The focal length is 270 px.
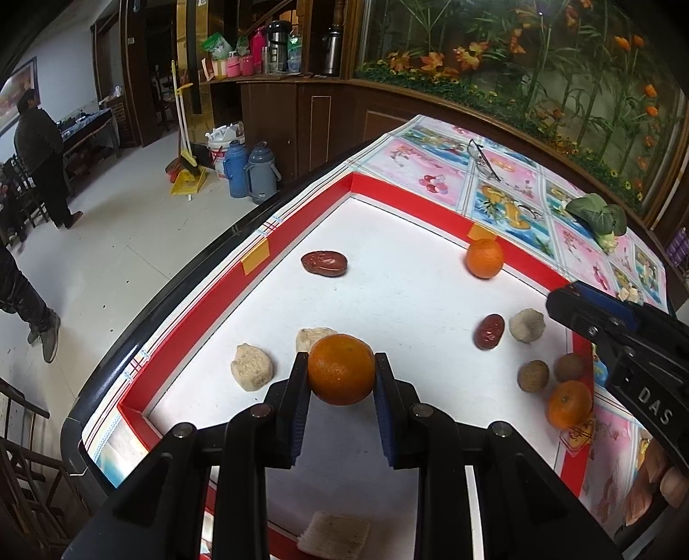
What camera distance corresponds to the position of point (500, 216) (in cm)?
26.9

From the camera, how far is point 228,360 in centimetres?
13.4

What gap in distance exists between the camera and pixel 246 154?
126.0 centimetres

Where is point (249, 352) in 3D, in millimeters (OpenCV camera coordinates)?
(-46, 30, 125)

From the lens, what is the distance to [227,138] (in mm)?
1297

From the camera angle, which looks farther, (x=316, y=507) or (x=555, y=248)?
(x=555, y=248)

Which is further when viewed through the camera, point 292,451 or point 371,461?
point 371,461

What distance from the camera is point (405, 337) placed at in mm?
154

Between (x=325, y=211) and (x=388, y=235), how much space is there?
54 millimetres

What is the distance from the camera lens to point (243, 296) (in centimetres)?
15.6

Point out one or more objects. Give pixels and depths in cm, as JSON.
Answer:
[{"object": "mandarin", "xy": [341, 370], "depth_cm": 9.6}, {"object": "white tray", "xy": [409, 241], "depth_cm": 20.7}, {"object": "loose red date", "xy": [324, 262], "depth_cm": 16.9}]

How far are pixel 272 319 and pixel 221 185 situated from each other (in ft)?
5.66

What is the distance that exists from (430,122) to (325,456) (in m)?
0.58

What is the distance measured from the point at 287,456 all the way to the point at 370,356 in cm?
5.5

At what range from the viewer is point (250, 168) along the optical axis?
125.0 centimetres

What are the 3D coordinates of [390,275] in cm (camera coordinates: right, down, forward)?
(3.4, -1.1, 18.3)

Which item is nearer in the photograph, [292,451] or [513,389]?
[292,451]

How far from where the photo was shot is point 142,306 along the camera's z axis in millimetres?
951
